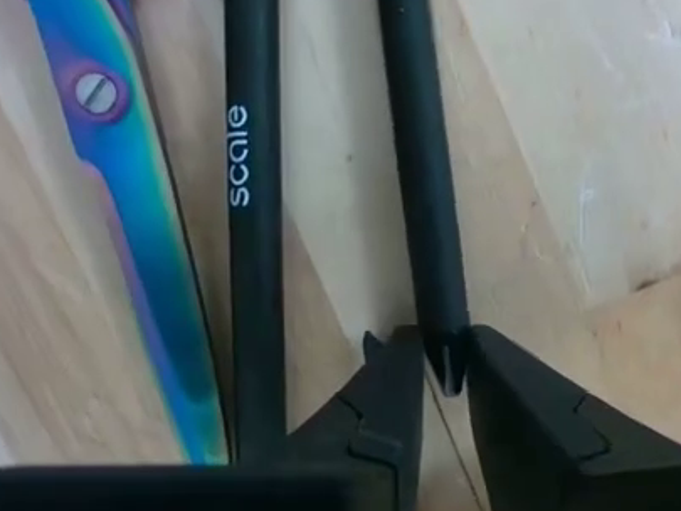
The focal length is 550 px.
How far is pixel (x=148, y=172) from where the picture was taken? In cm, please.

I'd estimate 9.6 cm.

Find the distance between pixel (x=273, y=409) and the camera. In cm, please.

That's 9.5 cm.

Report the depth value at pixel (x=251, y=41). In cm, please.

Its depth is about 9.1 cm.

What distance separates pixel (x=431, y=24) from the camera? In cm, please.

Somewhere near 9.1 cm.

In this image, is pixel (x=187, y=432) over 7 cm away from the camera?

yes

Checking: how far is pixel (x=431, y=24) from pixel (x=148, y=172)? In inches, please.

Looks like 2.1 in.

